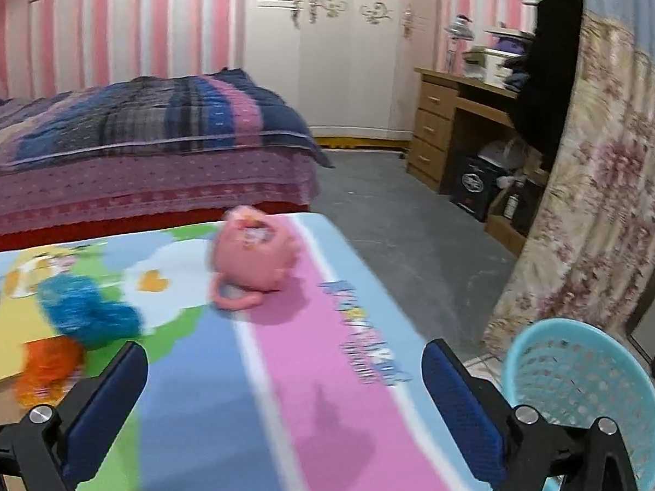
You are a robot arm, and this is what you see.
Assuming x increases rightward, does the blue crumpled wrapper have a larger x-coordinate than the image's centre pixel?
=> no
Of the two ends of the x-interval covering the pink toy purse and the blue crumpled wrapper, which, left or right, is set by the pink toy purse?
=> right
